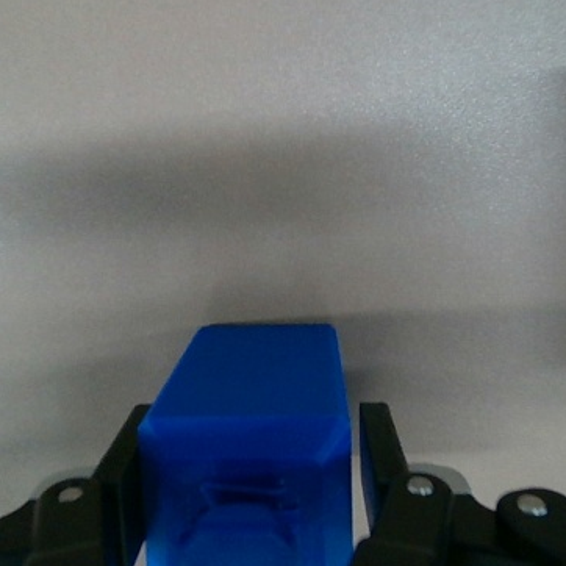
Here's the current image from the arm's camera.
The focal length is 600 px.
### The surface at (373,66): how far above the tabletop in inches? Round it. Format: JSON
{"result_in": 0}

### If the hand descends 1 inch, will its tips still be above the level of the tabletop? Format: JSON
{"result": true}

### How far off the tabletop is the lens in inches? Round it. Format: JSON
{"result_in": 8}

